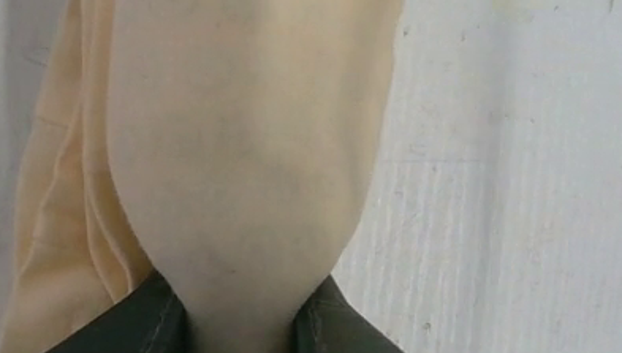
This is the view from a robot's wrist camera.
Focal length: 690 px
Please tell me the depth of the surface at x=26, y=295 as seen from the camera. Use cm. About 12.8 cm.
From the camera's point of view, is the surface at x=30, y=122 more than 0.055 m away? Yes.
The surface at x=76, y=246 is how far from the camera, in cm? About 12.4 cm.
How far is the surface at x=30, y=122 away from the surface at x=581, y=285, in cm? About 16.9 cm.
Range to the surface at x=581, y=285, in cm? About 21.7 cm.
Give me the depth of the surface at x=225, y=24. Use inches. About 3.8 in.
